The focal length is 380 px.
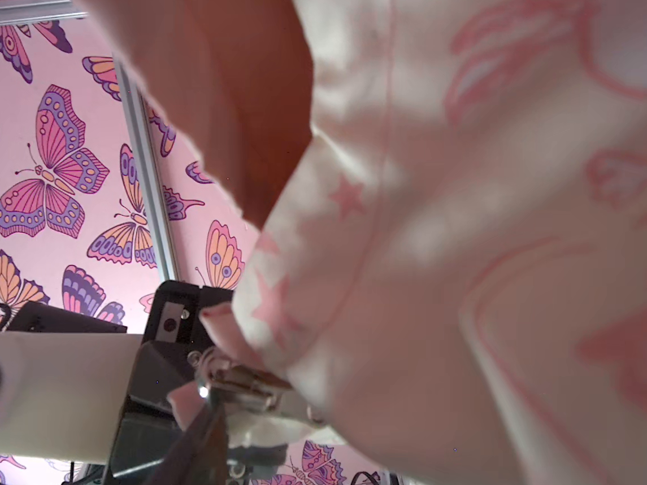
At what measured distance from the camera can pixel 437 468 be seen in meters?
0.065

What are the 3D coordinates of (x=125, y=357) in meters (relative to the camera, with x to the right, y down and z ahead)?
(-0.090, 0.048, 0.181)

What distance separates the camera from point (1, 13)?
0.596 meters

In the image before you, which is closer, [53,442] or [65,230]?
[53,442]

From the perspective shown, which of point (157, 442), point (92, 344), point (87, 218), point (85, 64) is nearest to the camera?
point (157, 442)

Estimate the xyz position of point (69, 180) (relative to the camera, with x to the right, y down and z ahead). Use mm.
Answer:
(-477, -112, 715)

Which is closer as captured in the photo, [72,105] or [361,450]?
[361,450]

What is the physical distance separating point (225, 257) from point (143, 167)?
0.219m

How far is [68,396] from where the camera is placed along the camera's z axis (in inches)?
6.39

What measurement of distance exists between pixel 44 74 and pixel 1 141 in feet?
0.489

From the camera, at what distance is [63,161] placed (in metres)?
0.704

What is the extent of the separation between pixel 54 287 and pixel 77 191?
0.650 ft

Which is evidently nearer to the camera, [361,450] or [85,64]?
[361,450]

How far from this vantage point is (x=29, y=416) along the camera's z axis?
15.2cm

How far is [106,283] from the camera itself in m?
0.777

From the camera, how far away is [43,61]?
648mm

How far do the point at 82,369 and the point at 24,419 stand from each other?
0.023 metres

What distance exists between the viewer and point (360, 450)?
0.071m

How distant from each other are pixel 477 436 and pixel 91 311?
889mm

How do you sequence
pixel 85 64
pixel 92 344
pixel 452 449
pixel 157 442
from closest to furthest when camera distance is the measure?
pixel 452 449, pixel 157 442, pixel 92 344, pixel 85 64

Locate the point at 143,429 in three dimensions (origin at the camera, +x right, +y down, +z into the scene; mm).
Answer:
(-65, 63, 146)

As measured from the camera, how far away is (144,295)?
2.574 feet
